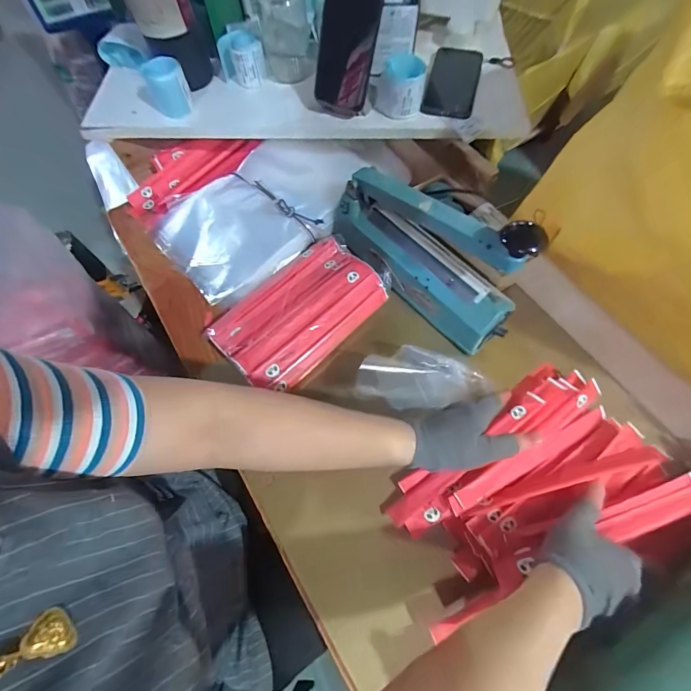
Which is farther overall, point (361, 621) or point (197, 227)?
point (197, 227)

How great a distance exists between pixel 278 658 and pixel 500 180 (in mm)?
1663

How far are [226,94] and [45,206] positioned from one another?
1375 mm

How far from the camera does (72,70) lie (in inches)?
49.37

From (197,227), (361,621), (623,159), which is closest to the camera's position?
(623,159)

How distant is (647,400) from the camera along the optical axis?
17.35 inches

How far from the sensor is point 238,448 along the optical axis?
0.302 metres

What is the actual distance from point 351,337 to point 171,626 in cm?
38.0

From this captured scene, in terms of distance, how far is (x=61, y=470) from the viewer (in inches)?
8.23

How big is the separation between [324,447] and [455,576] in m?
0.229

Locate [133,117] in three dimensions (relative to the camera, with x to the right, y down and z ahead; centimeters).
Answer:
(-32.5, -35.1, 52.1)

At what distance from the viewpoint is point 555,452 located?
418 millimetres

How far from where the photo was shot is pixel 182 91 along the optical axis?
1.695ft

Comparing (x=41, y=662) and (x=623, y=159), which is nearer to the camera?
(x=41, y=662)

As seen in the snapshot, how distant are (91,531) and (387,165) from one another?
0.614m

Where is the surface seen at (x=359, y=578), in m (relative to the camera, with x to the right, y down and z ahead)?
(0.017, 0.276, 0.401)

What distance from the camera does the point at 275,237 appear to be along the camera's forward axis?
1.736 feet

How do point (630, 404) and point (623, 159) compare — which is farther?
point (630, 404)

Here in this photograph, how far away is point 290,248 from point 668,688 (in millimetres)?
720

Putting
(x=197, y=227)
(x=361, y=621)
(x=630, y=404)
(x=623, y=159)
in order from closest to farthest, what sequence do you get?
(x=623, y=159)
(x=361, y=621)
(x=630, y=404)
(x=197, y=227)

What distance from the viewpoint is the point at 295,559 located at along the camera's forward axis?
0.409m

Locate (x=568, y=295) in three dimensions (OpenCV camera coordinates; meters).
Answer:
(0.304, -0.068, 0.463)

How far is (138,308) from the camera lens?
1.009 meters
